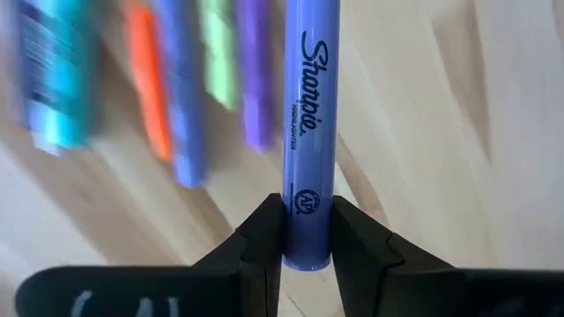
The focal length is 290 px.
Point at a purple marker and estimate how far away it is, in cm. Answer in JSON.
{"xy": [312, 14], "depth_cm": 8.1}
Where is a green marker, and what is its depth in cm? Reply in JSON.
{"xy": [218, 25], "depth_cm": 15.4}
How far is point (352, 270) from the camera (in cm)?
8.1
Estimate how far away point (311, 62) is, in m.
0.084
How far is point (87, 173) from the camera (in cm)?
17.8
